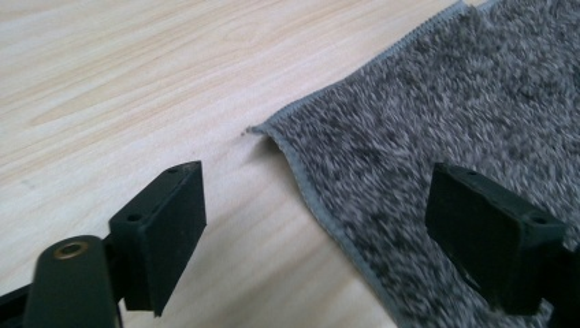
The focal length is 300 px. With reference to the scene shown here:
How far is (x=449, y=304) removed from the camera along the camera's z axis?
0.374 ft

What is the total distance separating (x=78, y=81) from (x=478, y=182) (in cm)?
16.5

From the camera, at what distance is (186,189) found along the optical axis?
0.268ft

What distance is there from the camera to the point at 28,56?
13.8 cm

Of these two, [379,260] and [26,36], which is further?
[26,36]

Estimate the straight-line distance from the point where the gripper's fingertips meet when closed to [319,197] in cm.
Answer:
1.3

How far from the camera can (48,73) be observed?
0.136 meters

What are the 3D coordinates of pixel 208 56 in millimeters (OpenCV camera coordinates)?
(-41, -54, 149)

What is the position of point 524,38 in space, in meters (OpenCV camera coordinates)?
(0.136, -0.073, 0.171)

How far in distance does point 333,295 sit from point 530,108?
0.461 feet

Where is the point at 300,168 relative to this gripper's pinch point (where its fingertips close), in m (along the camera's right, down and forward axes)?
(-0.005, -0.006, 0.013)

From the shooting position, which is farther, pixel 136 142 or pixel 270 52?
pixel 270 52

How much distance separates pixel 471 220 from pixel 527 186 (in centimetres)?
8.9

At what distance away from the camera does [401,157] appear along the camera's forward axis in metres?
0.136

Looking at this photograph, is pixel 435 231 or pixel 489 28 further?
pixel 489 28

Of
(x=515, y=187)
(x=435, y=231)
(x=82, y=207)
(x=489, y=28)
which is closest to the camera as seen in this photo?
(x=435, y=231)

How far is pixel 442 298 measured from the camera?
0.115 m

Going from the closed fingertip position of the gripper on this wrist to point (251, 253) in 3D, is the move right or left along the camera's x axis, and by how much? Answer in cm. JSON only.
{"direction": "left", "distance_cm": 2.5}

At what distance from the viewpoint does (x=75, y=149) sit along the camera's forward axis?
124 mm

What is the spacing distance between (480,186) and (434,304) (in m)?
0.061

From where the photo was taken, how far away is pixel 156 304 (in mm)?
66

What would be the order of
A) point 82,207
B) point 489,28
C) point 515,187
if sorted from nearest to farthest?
1. point 82,207
2. point 515,187
3. point 489,28

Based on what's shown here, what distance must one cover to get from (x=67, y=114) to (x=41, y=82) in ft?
0.072

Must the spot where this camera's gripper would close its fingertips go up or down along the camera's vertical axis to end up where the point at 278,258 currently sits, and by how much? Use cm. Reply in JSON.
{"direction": "down", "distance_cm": 3.0}

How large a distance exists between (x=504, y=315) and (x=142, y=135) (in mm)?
153

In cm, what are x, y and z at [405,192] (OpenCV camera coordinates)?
(5.0, 1.2, 13.0)

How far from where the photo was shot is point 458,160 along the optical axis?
0.455 feet
